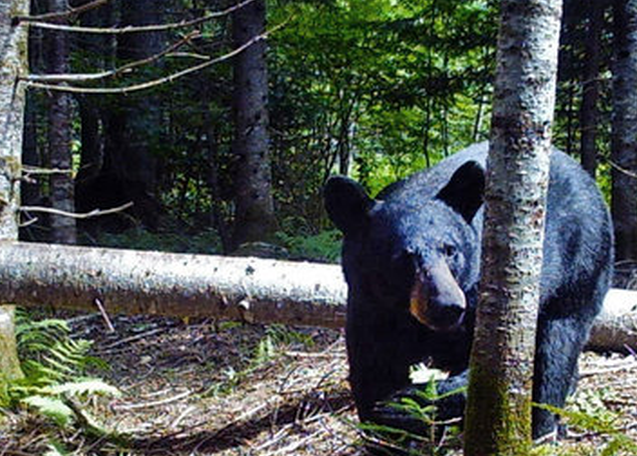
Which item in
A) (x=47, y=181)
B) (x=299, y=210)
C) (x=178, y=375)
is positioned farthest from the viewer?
(x=299, y=210)

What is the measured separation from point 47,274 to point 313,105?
1112cm

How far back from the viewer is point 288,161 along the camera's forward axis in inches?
666

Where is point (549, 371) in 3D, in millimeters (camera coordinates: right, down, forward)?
(1226, 774, 4235)

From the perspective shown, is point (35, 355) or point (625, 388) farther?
point (35, 355)

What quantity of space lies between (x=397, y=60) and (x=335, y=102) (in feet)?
5.34

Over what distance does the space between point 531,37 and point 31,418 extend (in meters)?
4.20

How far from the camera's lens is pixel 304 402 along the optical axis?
5.51m

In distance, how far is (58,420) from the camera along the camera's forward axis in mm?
4924

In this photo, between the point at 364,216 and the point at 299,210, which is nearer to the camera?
the point at 364,216

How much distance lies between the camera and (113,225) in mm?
15344

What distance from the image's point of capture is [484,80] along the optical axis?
1329cm

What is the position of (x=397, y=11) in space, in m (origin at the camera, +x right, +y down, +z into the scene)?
(1.50, -4.18, 15.79)

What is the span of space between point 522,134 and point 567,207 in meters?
1.96

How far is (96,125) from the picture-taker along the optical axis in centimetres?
1611

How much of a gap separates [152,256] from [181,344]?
221cm

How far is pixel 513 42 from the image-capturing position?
100 inches

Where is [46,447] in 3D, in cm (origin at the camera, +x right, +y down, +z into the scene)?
(-179, 144, 498)

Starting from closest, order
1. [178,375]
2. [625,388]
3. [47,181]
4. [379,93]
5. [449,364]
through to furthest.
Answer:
1. [449,364]
2. [625,388]
3. [178,375]
4. [47,181]
5. [379,93]

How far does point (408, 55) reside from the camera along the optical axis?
1434cm

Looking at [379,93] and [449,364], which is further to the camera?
[379,93]

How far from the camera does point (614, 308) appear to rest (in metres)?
6.09

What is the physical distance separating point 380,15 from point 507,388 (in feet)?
43.8
